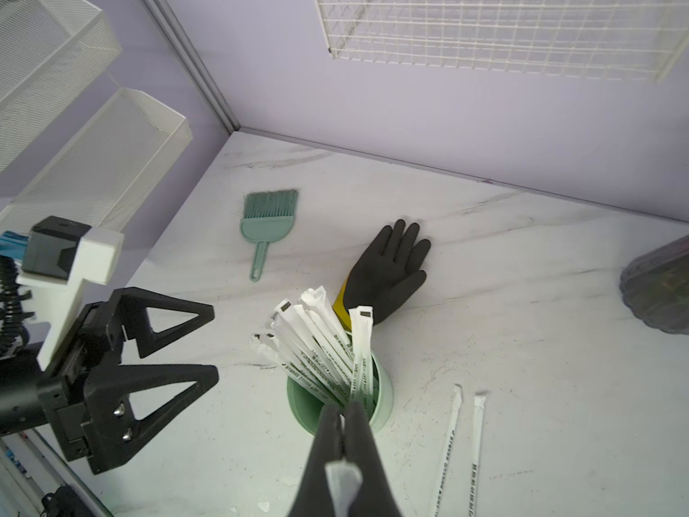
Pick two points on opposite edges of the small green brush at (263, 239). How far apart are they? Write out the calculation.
Actual size ≈ 18.6 cm
Edge pixels: (257, 280), (272, 191)
Size in pixels = sqrt((272 - 257)^2 + (280 - 191)^2) = 90 px
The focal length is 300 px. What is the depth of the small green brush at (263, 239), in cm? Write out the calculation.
Depth = focal length * actual size / size in pixels = 300 * 18.6 / 90 = 62.0 cm
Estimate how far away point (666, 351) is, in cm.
39.1
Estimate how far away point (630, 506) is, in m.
0.338
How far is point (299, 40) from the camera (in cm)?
52.2
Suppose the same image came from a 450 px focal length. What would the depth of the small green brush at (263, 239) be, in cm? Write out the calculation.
Depth = focal length * actual size / size in pixels = 450 * 18.6 / 90 = 93.0 cm
